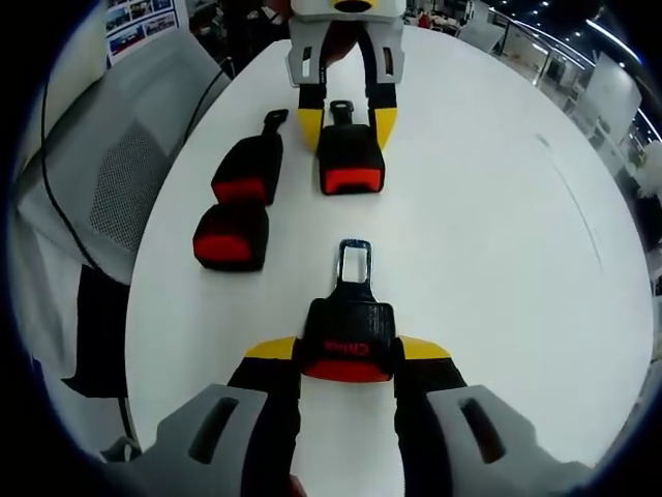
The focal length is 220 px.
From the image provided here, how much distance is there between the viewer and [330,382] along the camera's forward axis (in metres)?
0.119

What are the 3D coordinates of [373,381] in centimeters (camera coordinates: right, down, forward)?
(2.0, 7.3, 10.3)

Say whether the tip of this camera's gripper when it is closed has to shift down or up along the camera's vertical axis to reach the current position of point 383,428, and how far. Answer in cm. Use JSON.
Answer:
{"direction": "down", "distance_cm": 5.3}

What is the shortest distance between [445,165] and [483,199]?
0.186ft

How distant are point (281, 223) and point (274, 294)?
0.059m

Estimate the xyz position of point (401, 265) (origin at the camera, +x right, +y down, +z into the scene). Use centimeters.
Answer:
(4.8, 1.2, 15.5)

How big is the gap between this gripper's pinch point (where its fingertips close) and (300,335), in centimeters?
2.9

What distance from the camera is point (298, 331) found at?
0.440ft

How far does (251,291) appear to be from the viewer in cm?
14.6

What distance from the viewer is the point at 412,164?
20.7 cm

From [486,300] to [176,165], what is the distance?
368mm

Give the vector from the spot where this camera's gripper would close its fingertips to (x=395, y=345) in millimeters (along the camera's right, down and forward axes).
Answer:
(27, -11, -20)

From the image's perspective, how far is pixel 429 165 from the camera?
20.8 centimetres

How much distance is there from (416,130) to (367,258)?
19.5 centimetres

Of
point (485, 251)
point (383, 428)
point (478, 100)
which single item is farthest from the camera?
point (478, 100)

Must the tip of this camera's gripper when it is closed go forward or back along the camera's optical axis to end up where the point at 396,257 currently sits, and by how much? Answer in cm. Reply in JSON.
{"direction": "forward", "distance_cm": 3.3}

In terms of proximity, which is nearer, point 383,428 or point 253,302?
point 383,428

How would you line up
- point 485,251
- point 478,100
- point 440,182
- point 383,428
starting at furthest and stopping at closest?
point 478,100, point 440,182, point 485,251, point 383,428

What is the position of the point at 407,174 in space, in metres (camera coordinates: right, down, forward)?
(0.069, -0.073, 0.199)

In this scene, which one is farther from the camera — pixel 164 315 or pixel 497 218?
pixel 497 218

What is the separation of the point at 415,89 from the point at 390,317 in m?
0.381

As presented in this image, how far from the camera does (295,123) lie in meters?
0.238

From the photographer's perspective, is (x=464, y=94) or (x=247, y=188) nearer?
(x=247, y=188)

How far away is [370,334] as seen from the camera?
110 mm

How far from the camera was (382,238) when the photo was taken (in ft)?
0.544

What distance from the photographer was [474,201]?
186 millimetres

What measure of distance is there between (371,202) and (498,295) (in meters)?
0.135
